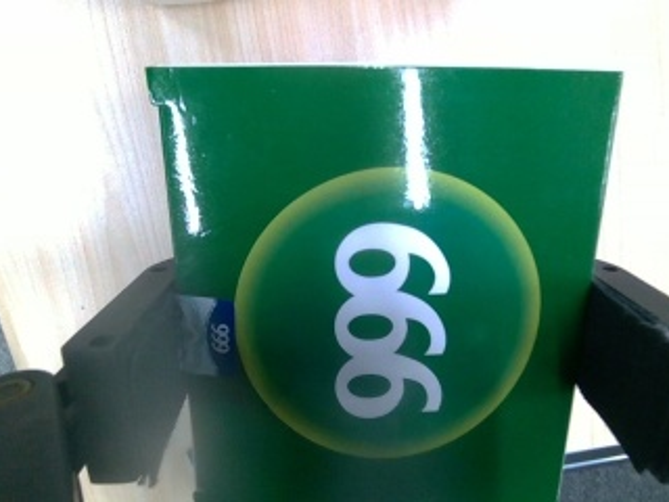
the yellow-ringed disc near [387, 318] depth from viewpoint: 7.9 cm
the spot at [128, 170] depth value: 20.3 cm
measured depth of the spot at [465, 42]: 19.0 cm
